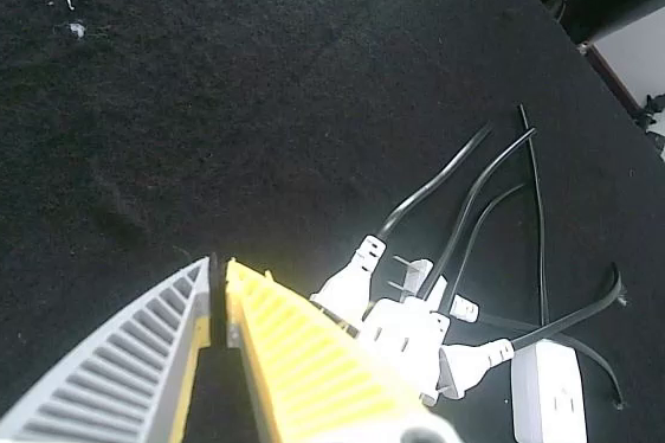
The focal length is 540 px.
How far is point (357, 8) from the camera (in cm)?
27.5
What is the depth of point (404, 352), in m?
0.209
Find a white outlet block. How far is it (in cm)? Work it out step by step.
Pixel: (549, 393)
Endpoints: (513, 397), (582, 393)
Apparent size = sqrt((582 - 513)^2 + (397 - 393)^2) = 69 px
Actual size: about 3.3 cm
Distance = focal length * actual size / apparent size = 540 * 3.3 / 69 = 25.8 cm
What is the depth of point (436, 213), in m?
0.267
